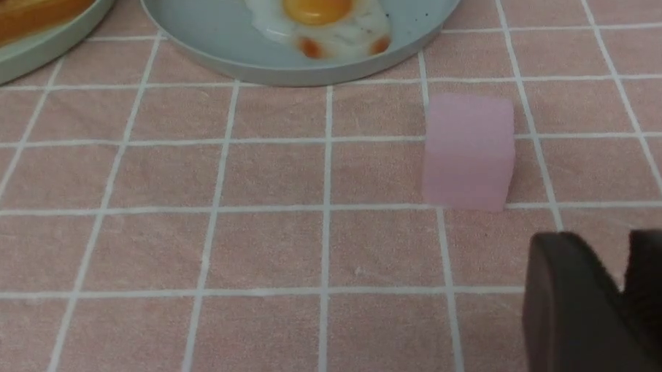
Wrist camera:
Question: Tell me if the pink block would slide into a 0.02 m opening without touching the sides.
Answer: Nope

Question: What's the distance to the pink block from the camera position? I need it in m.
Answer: ~0.262 m

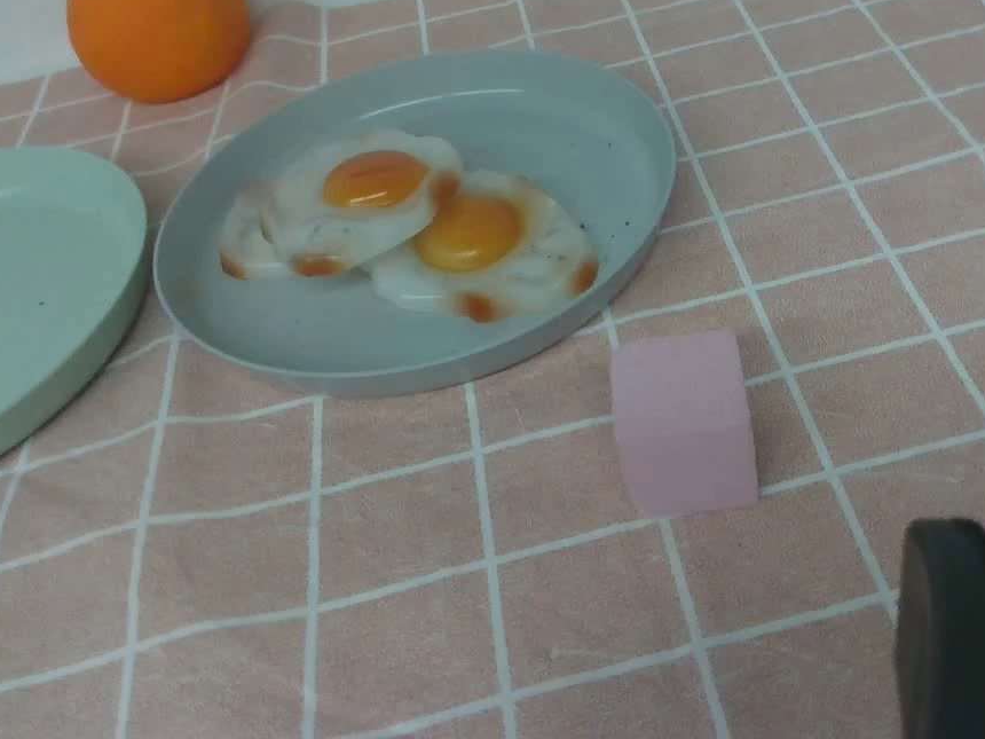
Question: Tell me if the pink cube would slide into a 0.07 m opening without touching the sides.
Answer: Yep

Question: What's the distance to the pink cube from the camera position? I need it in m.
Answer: ~0.265 m

